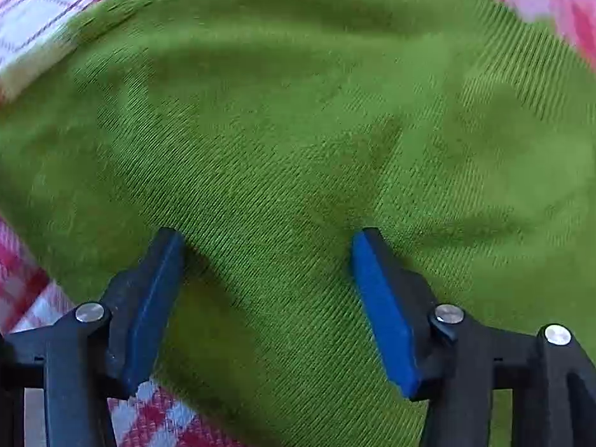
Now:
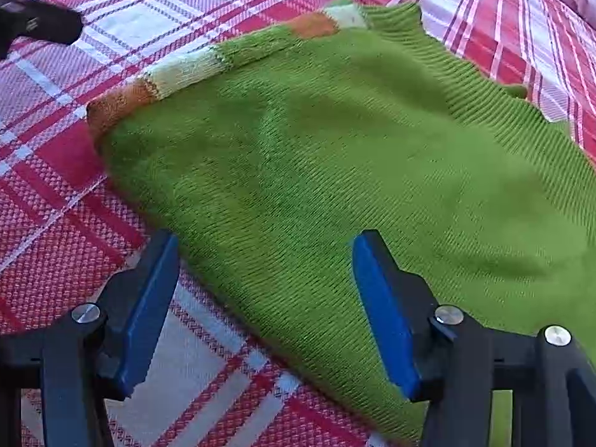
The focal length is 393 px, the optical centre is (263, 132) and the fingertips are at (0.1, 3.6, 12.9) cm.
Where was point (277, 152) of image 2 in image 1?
[140, 130]
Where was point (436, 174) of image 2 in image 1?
[374, 111]
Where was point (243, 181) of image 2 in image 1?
[105, 173]
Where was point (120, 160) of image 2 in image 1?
out of view
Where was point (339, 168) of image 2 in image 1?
[225, 132]
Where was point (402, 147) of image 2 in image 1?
[322, 87]
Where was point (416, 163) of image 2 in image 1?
[344, 102]
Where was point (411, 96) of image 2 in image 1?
[335, 21]
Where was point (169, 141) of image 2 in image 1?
[21, 147]
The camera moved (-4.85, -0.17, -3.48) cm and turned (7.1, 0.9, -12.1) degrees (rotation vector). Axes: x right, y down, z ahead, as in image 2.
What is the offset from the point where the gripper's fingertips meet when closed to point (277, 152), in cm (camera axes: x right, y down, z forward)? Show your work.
Same point in image 1: (140, 130)
Lens distortion: small
Without the rotation = (140, 130) rotated by (-7.1, -0.9, 12.1) degrees = (131, 152)
Parallax in x = 131 − 277 = -146 px
Pixels from centre = 131 − 263 = -132 px
Depth = (focal length × move right − pixels from centre × move ahead) ÷ parallax = (393 × (-4.85) − (-132) × (-3.48)) ÷ (-146) = (-1906.05 − 459.36) ÷ (-146) = -2365.41 ÷ (-146) = 16.2 cm
Right of the camera = (x − centre x) × depth ÷ focal length = (277 − 263) × 16.2 ÷ 393 = 0.6 cm
Down from the camera = (y − centre y) × depth ÷ focal length = (152 − 132) × 16.2 ÷ 393 = 0.8 cm
From the fingertips = (right, down, depth) − fingertips = (0.6, 0.8, 16.2) − (0.1, 3.6, 12.9) = (0.5, -2.8, 3.3) cm
Between the fingers? no
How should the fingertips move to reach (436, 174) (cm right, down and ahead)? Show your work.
Same point in image 1: (374, 111)
Lens distortion: too large to triangulate
Depth by eye ≈ 17.1 cm
Right of the camera ≈ 8.1 cm
Down from the camera ≈ 2.0 cm
From the fingertips = (right, down, depth) − fingertips = (8.1, 2.0, 17.1) − (0.1, 3.6, 12.9) = (8.0, -1.6, 4.2) cm
Between the fingers? no
